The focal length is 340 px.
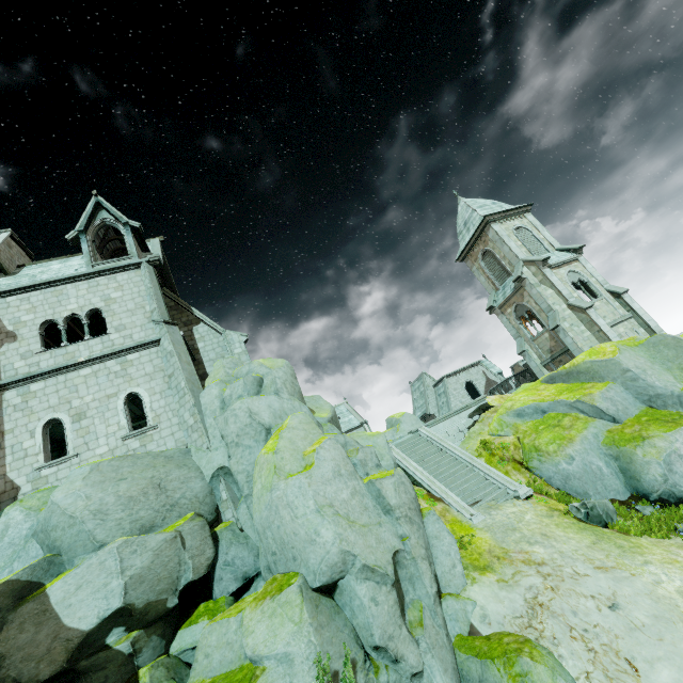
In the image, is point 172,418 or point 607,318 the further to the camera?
point 607,318

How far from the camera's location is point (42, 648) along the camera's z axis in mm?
8344

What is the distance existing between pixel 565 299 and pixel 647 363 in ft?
31.2

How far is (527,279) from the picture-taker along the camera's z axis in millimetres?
27266

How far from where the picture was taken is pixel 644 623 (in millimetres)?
8703

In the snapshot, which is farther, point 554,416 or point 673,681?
point 554,416

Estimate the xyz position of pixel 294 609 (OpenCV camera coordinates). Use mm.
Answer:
(-1109, 6266, 7973)

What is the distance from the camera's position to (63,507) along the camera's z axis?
33.8 feet

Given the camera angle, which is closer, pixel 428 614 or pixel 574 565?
pixel 428 614

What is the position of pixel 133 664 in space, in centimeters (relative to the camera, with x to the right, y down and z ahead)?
(-534, 830, 878)

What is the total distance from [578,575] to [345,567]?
7454mm

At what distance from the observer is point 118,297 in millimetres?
17953

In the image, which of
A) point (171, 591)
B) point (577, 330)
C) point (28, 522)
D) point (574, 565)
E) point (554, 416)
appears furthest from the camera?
point (577, 330)

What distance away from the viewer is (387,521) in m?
10.3

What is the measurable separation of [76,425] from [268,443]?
9583 mm

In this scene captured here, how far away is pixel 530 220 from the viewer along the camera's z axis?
30828 millimetres

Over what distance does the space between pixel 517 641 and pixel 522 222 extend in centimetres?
3093

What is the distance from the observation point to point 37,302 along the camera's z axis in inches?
674

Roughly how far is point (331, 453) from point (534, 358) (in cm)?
2435

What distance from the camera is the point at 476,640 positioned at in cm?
933

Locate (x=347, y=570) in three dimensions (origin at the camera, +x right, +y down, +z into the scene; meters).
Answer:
(0.15, 5.76, 8.59)

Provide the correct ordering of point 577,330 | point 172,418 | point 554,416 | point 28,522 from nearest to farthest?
1. point 28,522
2. point 172,418
3. point 554,416
4. point 577,330

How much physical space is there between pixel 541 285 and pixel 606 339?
6.01 metres
